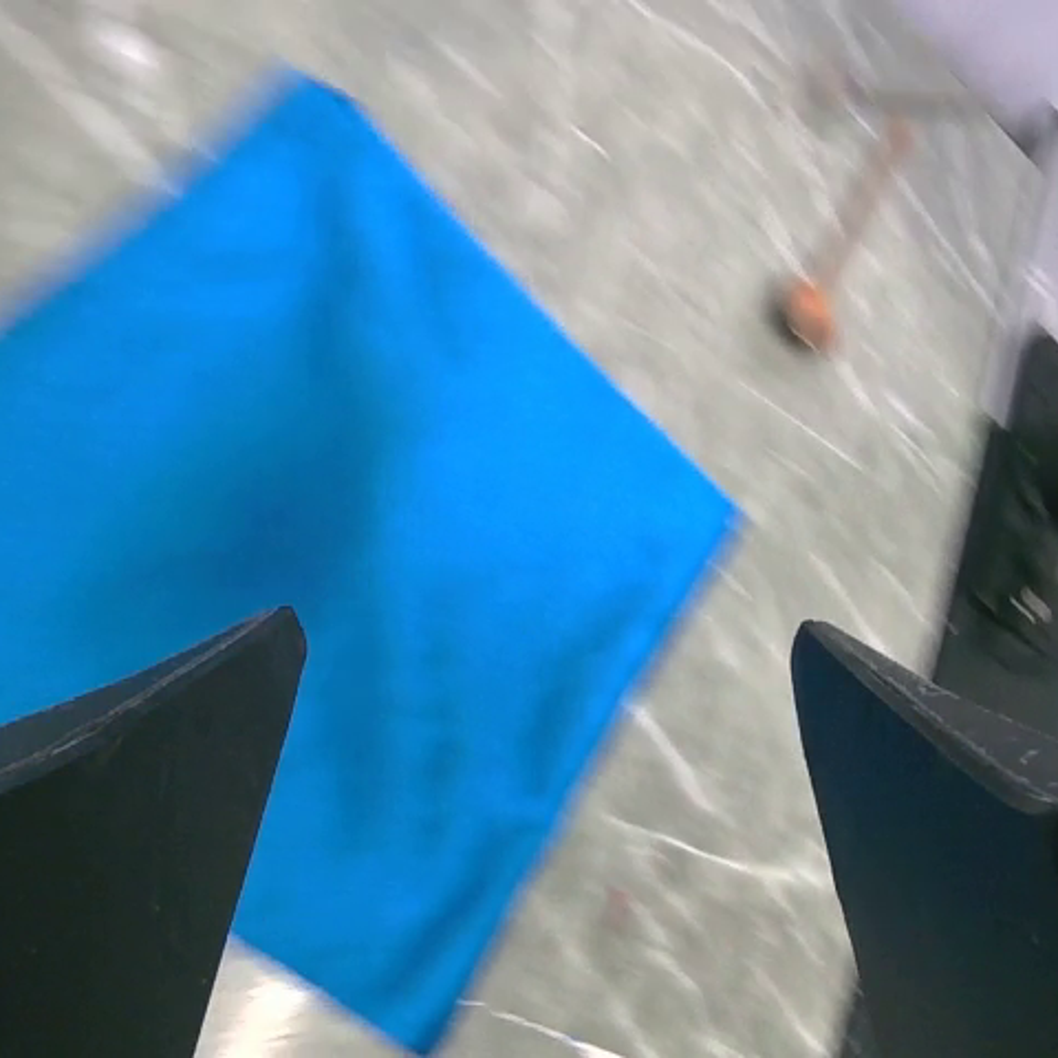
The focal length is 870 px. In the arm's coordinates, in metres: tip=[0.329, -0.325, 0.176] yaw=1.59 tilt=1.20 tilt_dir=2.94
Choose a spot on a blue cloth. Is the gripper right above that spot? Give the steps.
Blue cloth: pixel (294, 397)
Spot straight below the gripper: (323, 693)
Gap right in the image ≈ -0.019 m
Gap up in the image ≈ 0.099 m
Image right, in the arm's axes = (cos(yaw), sin(yaw)) = (cos(1.59), sin(1.59)) = (-0.019, 1.000)
Image up, in the arm's axes = (-sin(yaw), cos(yaw)) = (-1.000, -0.019)
Move = gap right × image right + gap up × image up = -0.019 × (-0.019, 1.000) + 0.099 × (-1.000, -0.019) = (-0.099, -0.021) m
New position = tip + move = (0.329, -0.325) + (-0.099, -0.021) = (0.230, -0.346) m
Distance to move = √((-0.099)² + (-0.021)²) = 0.101 m
Lined up (within 0.02 m)? 0.101 ≥ 0.02, so no
